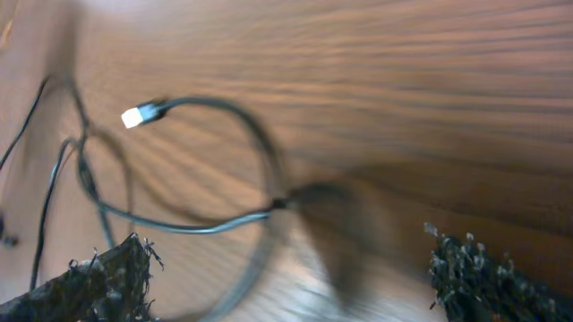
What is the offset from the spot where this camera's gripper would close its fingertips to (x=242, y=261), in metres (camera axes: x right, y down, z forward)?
(-0.021, 0.017, 0.052)

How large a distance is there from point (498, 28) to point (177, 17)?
219mm

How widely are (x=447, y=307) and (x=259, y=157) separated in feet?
0.34

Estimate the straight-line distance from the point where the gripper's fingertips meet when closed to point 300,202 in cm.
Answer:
4.2

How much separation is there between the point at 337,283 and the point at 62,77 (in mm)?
442

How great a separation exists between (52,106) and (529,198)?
486mm

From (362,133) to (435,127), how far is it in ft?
0.09

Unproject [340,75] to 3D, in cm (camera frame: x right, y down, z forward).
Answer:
(2.6, -3.9, 13.5)

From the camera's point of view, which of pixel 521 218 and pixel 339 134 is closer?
pixel 521 218

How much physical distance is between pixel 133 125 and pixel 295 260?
18.3 centimetres

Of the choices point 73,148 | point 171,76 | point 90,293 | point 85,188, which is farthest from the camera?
point 73,148

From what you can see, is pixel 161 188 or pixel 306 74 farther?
pixel 161 188

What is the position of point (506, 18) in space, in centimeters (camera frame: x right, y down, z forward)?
(7.8, -4.9, 10.0)

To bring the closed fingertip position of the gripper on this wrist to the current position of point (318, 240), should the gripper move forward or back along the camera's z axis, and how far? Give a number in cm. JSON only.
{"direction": "forward", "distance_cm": 3.0}

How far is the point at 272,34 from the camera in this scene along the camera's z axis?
0.17 m

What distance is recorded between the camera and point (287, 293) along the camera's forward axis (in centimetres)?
12.8

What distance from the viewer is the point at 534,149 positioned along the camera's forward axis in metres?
0.09

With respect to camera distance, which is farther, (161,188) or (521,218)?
(161,188)

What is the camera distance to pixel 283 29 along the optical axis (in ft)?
0.53

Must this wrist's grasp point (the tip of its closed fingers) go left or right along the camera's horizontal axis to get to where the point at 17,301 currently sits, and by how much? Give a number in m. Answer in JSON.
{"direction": "left", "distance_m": 0.058}

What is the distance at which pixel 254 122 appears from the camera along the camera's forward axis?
160 mm

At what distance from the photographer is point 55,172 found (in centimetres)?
32.6

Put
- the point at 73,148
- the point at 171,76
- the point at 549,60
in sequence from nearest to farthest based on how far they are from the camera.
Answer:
the point at 549,60 → the point at 171,76 → the point at 73,148

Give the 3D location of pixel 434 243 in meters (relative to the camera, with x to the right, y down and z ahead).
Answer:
(0.052, 0.029, 0.100)

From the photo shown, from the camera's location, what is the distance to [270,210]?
142 mm

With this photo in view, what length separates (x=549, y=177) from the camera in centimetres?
8.6

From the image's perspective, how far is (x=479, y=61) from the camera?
0.10m
